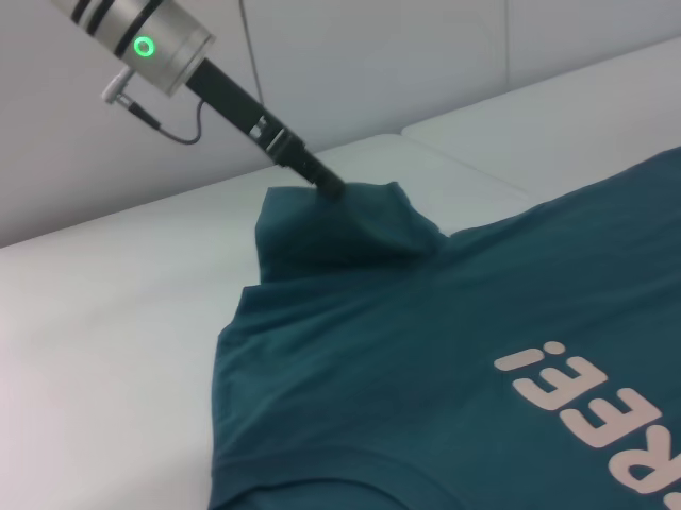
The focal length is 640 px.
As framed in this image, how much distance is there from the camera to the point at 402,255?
579 mm

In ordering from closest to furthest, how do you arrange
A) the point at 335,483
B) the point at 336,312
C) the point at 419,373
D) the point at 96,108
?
1. the point at 335,483
2. the point at 419,373
3. the point at 336,312
4. the point at 96,108

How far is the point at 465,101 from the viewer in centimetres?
99.9

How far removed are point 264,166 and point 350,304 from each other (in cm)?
42.7

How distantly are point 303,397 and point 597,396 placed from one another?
0.19m

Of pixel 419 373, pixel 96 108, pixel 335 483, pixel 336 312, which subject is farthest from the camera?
pixel 96 108

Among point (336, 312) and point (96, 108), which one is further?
point (96, 108)

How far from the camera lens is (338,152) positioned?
2.946 feet

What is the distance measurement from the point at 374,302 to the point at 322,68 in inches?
18.08

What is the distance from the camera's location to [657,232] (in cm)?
56.7

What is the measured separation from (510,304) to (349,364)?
0.14 metres

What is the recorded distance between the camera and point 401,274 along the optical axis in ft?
1.86

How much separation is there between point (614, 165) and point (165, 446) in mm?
546

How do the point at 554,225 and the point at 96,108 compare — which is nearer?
the point at 554,225

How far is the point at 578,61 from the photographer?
1051 mm

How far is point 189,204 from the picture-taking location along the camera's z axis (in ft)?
2.66

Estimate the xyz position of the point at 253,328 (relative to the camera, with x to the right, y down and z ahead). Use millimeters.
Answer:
(-77, 59, 529)

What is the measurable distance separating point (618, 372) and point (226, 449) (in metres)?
0.26

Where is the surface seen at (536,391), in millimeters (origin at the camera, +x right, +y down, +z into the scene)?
(123, 88, 421)

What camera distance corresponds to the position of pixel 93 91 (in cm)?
78.5

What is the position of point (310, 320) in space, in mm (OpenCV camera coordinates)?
(-30, 52, 528)

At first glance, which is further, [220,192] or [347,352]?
[220,192]

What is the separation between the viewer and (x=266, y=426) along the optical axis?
16.90 inches
